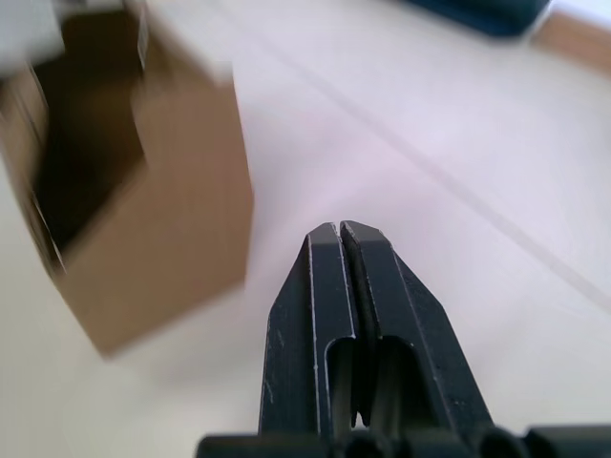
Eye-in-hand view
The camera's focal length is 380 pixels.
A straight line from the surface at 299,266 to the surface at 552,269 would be 9.1 in long.
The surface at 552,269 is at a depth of 9.4 in.
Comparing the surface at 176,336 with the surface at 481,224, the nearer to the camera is the surface at 176,336.
